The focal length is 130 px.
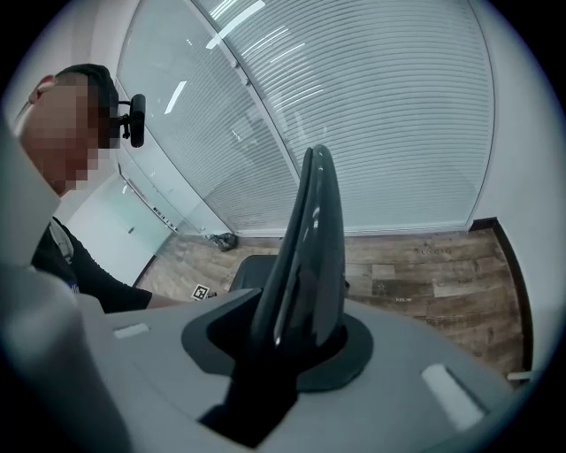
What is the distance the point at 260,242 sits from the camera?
4.443ft

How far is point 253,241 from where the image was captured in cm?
142.8

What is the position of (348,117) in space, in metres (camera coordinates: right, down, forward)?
(0.289, -0.459, 0.445)

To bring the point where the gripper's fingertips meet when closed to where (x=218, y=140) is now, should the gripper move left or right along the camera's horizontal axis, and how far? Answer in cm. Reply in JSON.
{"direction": "left", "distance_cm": 40.4}

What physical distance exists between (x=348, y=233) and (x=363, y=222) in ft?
0.446

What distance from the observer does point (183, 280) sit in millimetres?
1522

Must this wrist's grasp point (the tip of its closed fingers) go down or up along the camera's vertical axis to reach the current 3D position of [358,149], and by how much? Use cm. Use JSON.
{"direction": "up", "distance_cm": 40.3}

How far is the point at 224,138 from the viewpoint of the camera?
72.8 centimetres

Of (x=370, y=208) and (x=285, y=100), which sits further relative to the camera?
(x=370, y=208)

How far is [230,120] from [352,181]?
773 mm

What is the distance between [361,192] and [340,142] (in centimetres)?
30.5

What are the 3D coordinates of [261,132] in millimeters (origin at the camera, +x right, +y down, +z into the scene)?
(-109, -501, 638)

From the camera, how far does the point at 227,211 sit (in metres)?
1.346

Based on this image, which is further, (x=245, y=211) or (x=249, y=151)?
(x=245, y=211)

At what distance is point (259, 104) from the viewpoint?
49.8 cm

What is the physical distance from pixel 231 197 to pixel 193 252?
142.3cm

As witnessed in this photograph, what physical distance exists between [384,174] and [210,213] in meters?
1.672

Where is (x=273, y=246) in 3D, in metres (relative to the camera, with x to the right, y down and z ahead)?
(-0.072, 0.208, 1.233)

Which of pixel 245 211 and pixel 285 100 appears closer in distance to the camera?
pixel 285 100

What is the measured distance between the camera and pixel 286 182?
83.6 centimetres

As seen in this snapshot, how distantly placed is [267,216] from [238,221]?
43.1cm

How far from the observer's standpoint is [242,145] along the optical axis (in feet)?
2.410

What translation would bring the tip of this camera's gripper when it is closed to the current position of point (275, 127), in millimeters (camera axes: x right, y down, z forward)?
(-22, -526, 465)

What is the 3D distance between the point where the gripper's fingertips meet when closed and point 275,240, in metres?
1.181

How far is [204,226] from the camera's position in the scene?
6.041 ft

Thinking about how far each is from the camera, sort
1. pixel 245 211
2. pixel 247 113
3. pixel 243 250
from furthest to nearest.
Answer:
pixel 243 250 > pixel 245 211 > pixel 247 113

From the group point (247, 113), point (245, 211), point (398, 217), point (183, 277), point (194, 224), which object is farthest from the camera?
point (194, 224)
